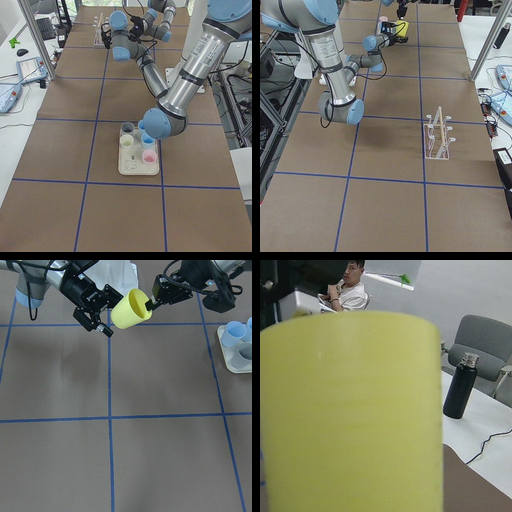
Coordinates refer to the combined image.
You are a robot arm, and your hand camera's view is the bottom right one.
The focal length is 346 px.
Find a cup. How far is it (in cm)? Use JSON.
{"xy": [352, 420], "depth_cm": 12.6}
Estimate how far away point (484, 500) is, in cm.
64.9
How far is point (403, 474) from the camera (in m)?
0.130
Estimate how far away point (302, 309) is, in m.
0.181
